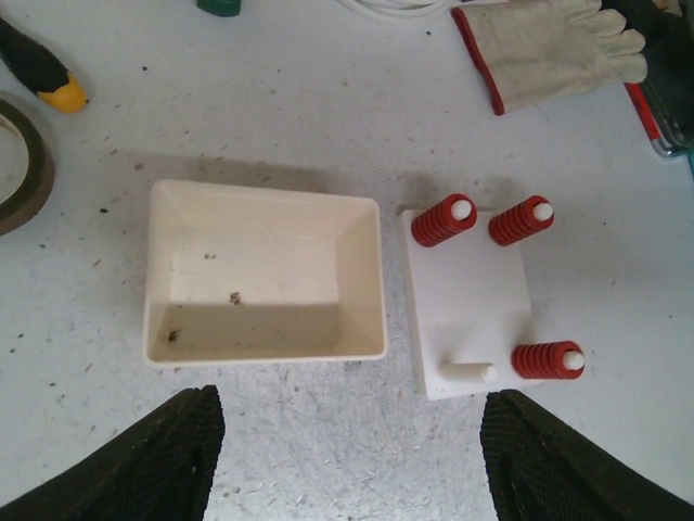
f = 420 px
Along the optical axis, the point at [501, 352] is offset behind the cream tray located at [371, 271] by 7.4 centimetres.
Depth-wise, the point at [650, 70] exceeds the point at [308, 100] by 16.5 centimetres.
The point at [381, 422] is at a depth of 33.5 centimetres.
The point at [578, 270] has a depth from the camera of 43.9 centimetres.
The point at [262, 75] lies at roughly 36.9 centimetres from the camera.
The point at [150, 50] is at a depth of 34.0 centimetres.
Going straight from the point at [578, 270] to the cream tray located at [371, 271] covers 26.7 centimetres.
